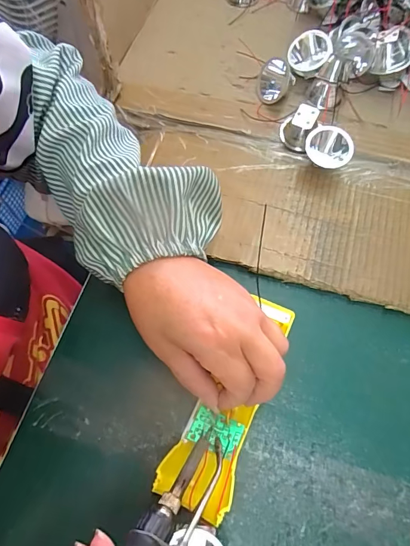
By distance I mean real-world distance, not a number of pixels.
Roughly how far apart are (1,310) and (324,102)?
1.224 feet

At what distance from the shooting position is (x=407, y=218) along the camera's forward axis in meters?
0.360

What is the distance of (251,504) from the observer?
27.0cm

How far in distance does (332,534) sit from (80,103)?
364mm

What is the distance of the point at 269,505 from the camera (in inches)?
10.61

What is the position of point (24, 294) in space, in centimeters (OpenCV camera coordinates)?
(-13.0, 1.5, 27.5)

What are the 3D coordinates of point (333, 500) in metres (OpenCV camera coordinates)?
(0.091, 0.161, 0.270)

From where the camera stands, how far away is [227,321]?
228 mm

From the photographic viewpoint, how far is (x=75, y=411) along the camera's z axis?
0.976 feet

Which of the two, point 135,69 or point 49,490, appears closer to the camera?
point 49,490

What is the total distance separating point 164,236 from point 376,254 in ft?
0.669

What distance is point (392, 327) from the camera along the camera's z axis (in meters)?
0.322

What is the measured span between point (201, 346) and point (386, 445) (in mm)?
174

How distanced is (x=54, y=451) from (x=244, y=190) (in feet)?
0.912

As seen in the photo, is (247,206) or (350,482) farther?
(247,206)

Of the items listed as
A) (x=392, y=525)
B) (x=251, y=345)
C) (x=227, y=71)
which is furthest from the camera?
(x=227, y=71)

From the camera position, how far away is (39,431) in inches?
11.45

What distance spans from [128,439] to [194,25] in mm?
461

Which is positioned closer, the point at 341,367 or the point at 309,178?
the point at 341,367

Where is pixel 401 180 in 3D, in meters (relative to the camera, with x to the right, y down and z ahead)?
(0.194, -0.092, 0.377)

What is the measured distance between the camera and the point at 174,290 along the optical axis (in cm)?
23.5

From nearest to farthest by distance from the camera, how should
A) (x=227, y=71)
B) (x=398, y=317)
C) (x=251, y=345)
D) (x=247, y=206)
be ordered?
(x=251, y=345), (x=398, y=317), (x=247, y=206), (x=227, y=71)

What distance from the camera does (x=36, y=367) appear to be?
13.46 inches
